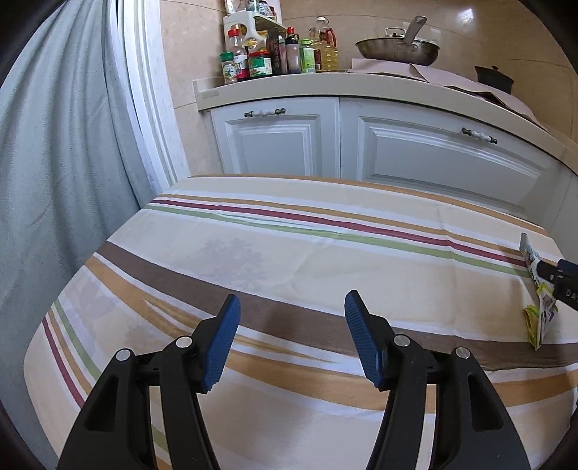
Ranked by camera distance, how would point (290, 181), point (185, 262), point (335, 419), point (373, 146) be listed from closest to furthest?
point (335, 419) → point (185, 262) → point (290, 181) → point (373, 146)

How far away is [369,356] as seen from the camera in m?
0.071

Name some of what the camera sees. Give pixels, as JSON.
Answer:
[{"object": "packet", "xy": [538, 289]}]

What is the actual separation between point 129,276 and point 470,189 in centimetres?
78.5

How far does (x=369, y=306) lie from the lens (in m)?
0.163

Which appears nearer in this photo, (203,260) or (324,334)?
(324,334)

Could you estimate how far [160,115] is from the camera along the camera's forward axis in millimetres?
415

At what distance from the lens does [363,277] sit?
7.33 inches

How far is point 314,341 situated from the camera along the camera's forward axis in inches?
5.74

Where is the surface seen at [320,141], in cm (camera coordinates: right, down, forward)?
(7.7, -27.0, 54.2)

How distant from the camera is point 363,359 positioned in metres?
0.075

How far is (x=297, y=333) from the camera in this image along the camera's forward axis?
0.499 ft

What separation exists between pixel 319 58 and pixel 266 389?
89.4 centimetres

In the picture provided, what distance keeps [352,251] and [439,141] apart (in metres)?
0.475

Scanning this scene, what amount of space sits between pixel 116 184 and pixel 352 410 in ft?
1.803

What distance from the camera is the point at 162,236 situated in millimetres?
260

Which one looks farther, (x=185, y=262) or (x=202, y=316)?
(x=185, y=262)

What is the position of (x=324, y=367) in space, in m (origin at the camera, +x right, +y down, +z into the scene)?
(0.022, 0.083, 0.130)
